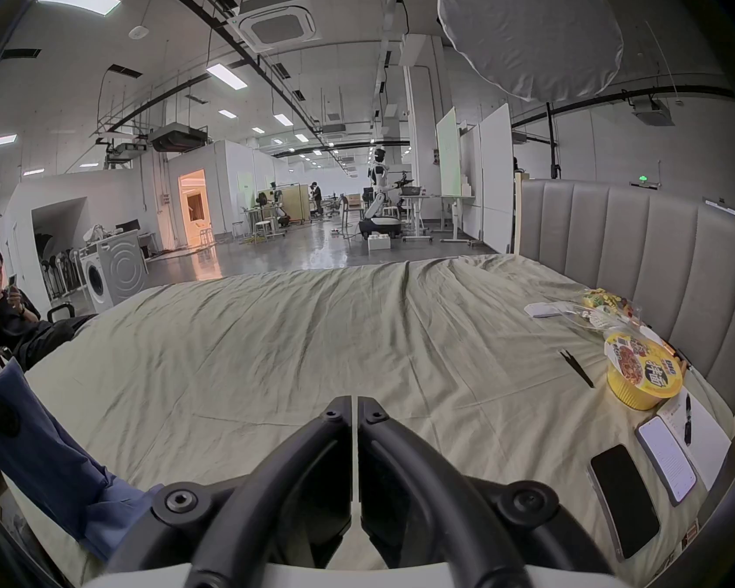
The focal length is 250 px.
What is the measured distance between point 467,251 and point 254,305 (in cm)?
304.9

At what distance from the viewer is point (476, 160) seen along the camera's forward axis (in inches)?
118.90

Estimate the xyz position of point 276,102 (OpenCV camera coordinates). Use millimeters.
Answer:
(-2525, -5457, 5357)

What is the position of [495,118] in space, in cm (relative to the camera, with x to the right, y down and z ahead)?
(149.1, -200.4, 213.9)

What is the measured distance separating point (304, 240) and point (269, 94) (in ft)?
15.716

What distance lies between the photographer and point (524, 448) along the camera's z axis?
0.755 ft

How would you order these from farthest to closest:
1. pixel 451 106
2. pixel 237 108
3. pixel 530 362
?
1. pixel 237 108
2. pixel 451 106
3. pixel 530 362

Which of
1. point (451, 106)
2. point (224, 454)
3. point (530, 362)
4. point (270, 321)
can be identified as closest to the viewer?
point (224, 454)

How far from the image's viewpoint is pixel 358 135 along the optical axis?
269.33 inches

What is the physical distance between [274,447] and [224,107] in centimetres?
856.2

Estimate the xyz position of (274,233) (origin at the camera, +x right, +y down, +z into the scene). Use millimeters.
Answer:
(-2210, -1456, 5543)

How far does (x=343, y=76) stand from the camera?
5.259m

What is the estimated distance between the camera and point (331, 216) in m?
7.073

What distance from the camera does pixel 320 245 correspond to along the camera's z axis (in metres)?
4.294

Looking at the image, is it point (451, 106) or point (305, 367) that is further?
point (451, 106)

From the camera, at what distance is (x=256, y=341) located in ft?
1.653

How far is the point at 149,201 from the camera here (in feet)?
16.516

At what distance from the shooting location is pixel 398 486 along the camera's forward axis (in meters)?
0.062

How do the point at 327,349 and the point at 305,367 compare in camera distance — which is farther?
the point at 327,349

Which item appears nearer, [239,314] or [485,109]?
[239,314]

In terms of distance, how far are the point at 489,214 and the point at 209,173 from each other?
7173mm

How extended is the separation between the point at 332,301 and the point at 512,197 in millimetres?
2430

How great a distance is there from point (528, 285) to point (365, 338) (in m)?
0.550
